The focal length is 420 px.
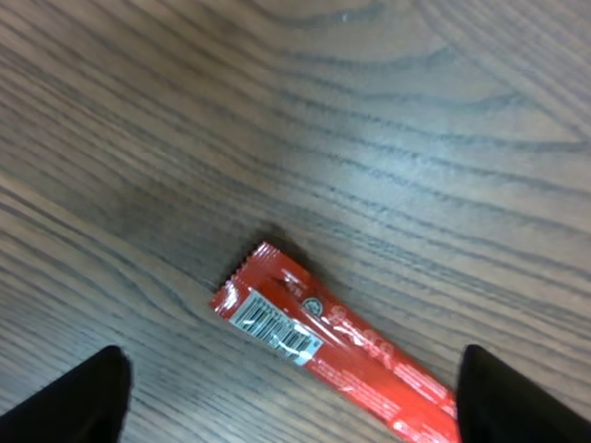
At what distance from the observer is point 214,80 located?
0.15 metres

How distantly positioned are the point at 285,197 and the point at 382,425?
104 millimetres

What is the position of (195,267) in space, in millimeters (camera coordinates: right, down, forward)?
(-38, 18, 160)

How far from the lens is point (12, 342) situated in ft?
0.53

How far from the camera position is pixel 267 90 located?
0.496 feet

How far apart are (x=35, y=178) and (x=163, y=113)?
0.173 ft

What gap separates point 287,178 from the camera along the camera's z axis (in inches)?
6.17

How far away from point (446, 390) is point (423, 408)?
3.42 inches

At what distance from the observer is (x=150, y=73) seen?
0.484ft

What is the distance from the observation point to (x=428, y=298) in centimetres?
16.8

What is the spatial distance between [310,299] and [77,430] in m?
0.09

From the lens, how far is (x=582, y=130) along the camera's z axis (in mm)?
161

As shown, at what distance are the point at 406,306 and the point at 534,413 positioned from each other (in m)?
0.10

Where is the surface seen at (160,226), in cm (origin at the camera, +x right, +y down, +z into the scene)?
(-5.1, 0.2, 15.7)

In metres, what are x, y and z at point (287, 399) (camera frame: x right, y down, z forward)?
(-0.004, 0.073, 0.172)

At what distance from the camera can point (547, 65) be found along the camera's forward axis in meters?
0.16

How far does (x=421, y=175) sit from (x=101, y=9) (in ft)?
0.42

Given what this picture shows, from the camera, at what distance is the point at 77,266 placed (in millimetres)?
157
